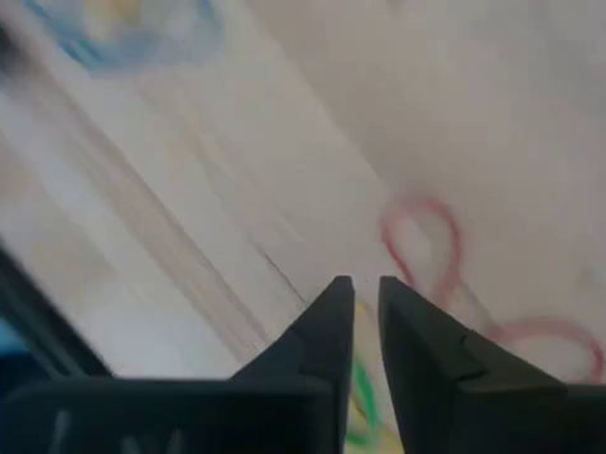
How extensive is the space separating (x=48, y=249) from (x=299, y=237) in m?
0.142

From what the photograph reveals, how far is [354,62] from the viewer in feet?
0.585

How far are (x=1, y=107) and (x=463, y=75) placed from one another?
0.230m

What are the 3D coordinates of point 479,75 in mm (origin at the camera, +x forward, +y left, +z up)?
(169, -75, 65)

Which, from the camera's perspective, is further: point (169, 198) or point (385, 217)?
point (169, 198)

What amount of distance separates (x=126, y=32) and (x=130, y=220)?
9.1cm

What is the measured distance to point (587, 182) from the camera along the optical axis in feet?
0.554

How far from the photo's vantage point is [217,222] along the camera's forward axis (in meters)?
0.207

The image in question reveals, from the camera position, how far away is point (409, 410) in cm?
7.3

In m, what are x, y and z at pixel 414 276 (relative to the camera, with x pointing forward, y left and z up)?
(0.193, -0.053, -0.024)

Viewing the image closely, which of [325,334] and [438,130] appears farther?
[438,130]

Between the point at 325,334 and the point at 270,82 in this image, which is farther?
the point at 270,82

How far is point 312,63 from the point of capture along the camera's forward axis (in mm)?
182

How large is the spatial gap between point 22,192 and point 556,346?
0.284 metres

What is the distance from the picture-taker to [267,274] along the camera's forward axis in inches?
8.18

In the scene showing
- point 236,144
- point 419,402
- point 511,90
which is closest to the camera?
point 419,402

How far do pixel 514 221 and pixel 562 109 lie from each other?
5.1cm

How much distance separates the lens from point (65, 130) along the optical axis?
21.4 cm

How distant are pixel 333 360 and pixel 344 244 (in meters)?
0.137

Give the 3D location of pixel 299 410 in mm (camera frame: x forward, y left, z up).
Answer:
(34, 0, -15)

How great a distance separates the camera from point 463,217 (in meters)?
0.182

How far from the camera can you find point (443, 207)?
0.602 ft

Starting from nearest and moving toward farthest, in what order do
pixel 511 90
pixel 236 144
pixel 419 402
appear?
pixel 419 402, pixel 511 90, pixel 236 144
